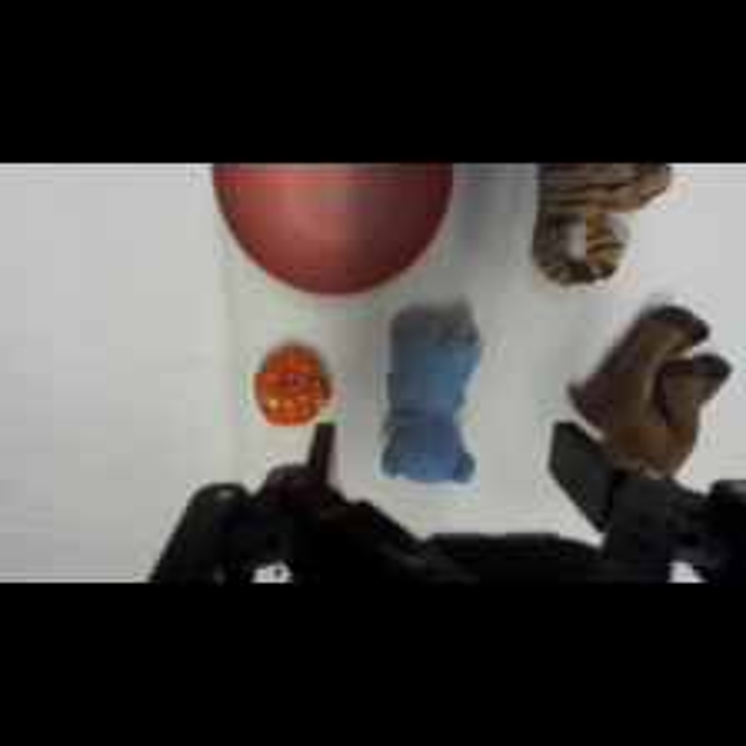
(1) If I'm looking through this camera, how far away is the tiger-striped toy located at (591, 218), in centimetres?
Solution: 30
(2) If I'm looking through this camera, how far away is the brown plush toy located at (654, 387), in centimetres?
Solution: 37
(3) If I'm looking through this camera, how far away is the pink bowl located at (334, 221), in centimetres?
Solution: 35
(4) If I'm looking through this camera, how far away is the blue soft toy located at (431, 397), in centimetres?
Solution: 35
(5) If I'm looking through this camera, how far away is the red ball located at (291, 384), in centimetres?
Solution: 35
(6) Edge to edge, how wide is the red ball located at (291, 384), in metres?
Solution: 0.06
